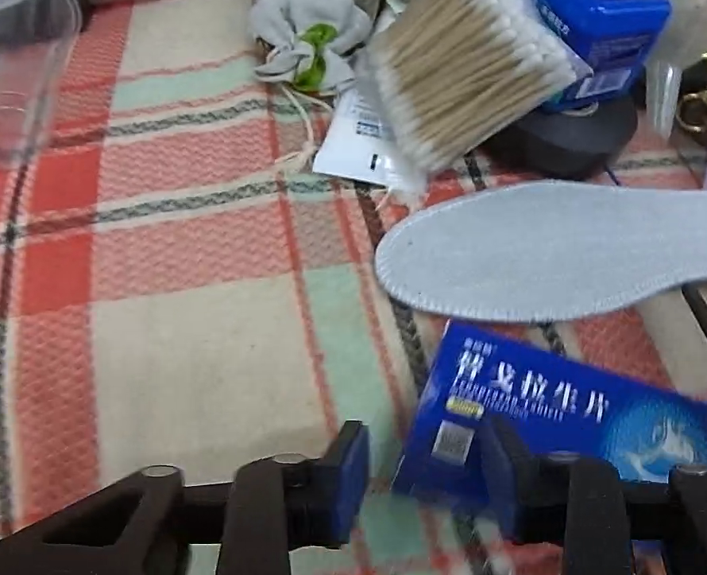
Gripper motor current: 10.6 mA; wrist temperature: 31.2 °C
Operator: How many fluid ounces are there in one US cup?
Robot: 8 fluid ounces
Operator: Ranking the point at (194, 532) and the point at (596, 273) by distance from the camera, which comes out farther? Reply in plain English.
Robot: In this photo, of the point at (194, 532) and the point at (596, 273), the more distant one is the point at (596, 273).
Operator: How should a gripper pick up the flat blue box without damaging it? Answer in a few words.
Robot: Grip its edges gently, without crushing
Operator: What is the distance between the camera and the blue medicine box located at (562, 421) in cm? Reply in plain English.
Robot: The blue medicine box located at (562, 421) appears at a camera distance of 16.2 centimeters.
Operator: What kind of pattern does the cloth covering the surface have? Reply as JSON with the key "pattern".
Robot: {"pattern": "plaid"}
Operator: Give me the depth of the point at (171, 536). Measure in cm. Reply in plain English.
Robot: The scene depth at the point at (171, 536) is 8.3 centimeters.
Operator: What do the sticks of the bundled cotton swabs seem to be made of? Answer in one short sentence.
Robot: The sticks seem to be made of wood.
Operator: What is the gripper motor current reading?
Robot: 10.6 mA
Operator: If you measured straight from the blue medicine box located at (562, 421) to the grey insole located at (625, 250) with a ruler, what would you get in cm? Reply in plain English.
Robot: The actual distance between the blue medicine box located at (562, 421) and the grey insole located at (625, 250) is close to 8.3 centimeters.
